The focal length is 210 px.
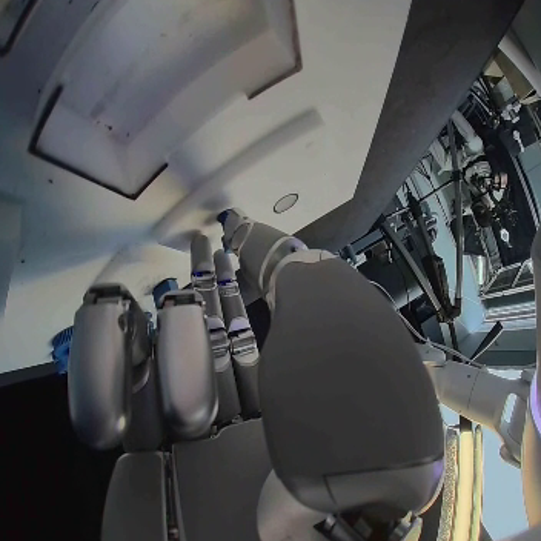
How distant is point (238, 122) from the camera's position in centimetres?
8.5

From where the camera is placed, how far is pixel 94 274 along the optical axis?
109mm

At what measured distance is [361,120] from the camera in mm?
120

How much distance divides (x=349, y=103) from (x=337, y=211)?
7.21 inches

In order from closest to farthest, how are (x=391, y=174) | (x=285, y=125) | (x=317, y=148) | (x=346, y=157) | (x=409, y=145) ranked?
(x=285, y=125), (x=317, y=148), (x=346, y=157), (x=409, y=145), (x=391, y=174)

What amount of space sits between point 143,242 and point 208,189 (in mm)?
51

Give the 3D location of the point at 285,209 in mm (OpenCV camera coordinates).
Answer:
(13, -43, 179)

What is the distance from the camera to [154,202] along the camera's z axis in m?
0.10

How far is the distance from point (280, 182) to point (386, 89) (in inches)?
3.39

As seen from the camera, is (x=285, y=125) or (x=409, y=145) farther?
(x=409, y=145)

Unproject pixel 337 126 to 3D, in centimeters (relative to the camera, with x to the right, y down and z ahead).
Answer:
(4.2, -7.4, 11.7)

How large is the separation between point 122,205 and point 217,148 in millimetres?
52

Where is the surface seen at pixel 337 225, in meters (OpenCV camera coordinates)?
(0.114, -0.064, 0.344)

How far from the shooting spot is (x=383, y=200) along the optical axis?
35.0 cm

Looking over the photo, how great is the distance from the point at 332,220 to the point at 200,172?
24.6 centimetres

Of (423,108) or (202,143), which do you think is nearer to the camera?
(202,143)

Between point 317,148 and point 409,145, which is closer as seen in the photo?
point 317,148

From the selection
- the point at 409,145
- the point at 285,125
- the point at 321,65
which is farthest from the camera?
the point at 409,145

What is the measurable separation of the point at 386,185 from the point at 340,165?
16.6cm

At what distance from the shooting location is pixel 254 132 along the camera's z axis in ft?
0.31

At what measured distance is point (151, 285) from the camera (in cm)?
16.1

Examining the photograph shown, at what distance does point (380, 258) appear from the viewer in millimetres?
1391

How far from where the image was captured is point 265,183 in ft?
0.42
